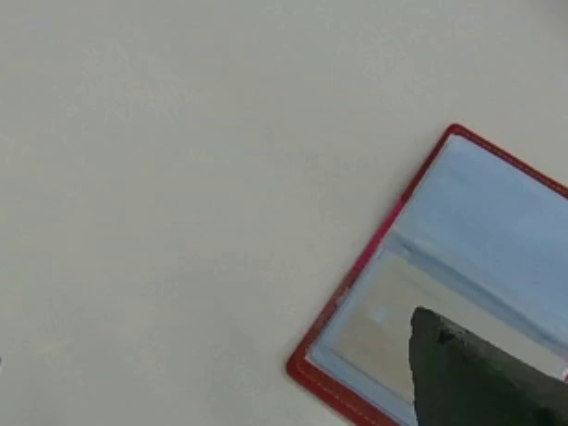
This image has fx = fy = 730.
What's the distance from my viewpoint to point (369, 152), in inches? 14.4 inches.
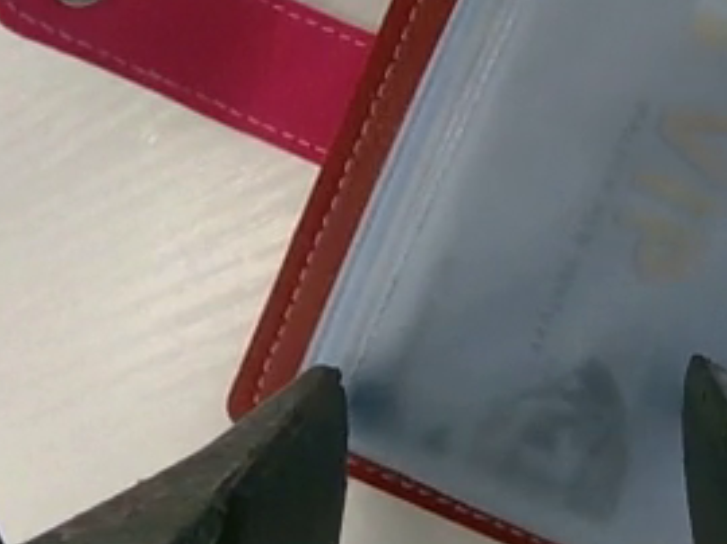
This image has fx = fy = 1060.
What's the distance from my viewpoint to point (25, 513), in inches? 6.9 inches.
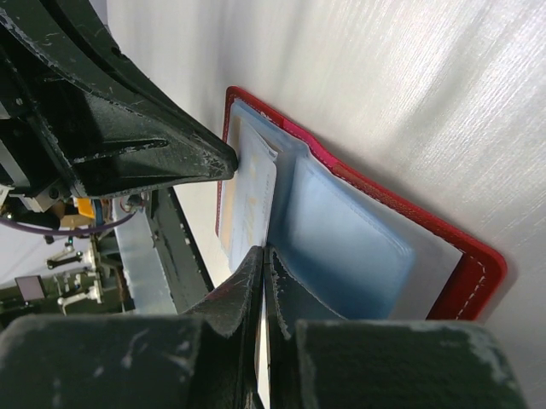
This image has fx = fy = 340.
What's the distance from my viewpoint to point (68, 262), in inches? 107.6 inches.
